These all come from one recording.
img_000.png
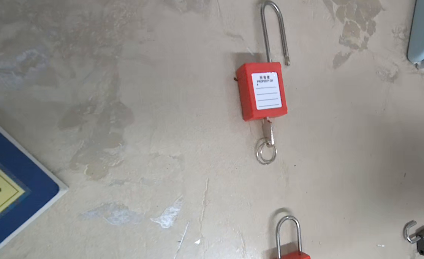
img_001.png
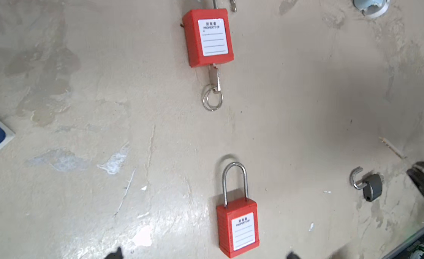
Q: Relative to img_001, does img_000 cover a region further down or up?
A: up
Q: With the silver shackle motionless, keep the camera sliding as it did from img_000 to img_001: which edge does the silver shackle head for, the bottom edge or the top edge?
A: the top edge
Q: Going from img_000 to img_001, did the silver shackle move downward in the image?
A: no
